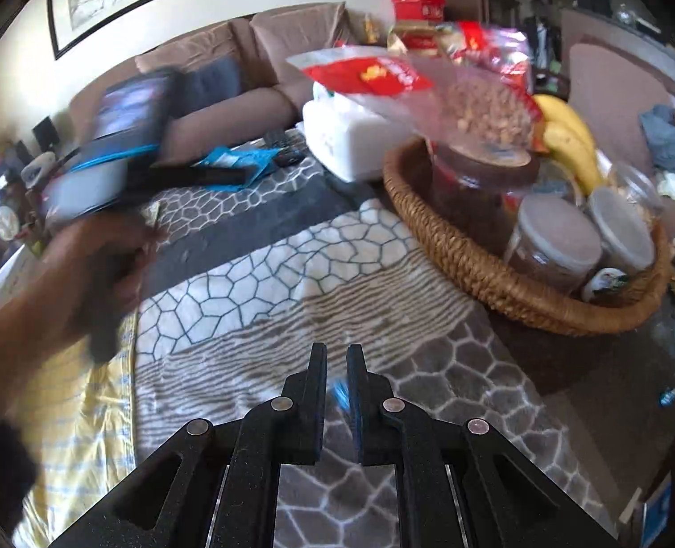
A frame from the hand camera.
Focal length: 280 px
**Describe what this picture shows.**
A black two-fingered gripper points at a table covered with a patterned cloth, with a basket of food and jars on the right, a blurry hand holding a device on the left, and a brown sofa behind.

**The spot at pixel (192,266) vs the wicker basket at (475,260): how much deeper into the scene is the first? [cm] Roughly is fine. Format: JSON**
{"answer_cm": 13}

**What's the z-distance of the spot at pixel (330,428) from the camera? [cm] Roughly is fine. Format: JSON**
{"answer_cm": 17}

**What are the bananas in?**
The bananas are in the wicker basket, next to some jars.

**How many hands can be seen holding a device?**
One hand

